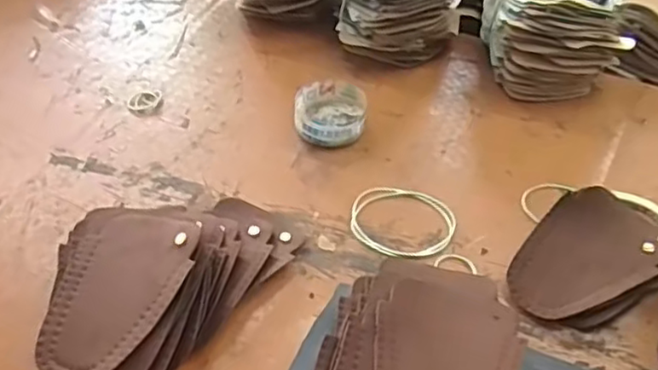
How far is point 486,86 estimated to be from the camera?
2.199ft

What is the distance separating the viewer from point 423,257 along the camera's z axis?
51.3 centimetres

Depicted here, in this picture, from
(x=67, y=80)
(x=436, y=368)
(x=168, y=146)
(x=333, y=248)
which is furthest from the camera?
(x=67, y=80)

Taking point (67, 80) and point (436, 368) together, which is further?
point (67, 80)

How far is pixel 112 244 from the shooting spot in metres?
0.474

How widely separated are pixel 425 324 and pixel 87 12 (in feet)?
1.769

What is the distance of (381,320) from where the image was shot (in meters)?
0.419

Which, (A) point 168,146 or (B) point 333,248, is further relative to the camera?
(A) point 168,146

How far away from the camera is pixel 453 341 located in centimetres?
41.1

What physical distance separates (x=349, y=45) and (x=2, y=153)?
0.340 meters

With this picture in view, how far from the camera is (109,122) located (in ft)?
2.013

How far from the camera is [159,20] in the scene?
2.439 feet

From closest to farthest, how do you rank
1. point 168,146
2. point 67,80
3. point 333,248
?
point 333,248, point 168,146, point 67,80

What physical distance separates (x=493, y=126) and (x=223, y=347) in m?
0.328

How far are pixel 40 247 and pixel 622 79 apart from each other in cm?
55.9

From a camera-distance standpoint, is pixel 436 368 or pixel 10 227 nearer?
pixel 436 368

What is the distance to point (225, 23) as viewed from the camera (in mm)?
737

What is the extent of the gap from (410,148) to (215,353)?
0.257 metres

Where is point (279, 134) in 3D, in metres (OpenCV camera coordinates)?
(-0.044, -0.046, 0.609)

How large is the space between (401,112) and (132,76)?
266 mm

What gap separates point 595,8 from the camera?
61.6cm

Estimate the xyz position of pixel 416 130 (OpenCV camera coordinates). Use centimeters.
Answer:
(8.0, -5.0, 62.0)

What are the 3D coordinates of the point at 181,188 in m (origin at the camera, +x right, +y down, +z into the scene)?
(-0.122, 0.003, 0.559)
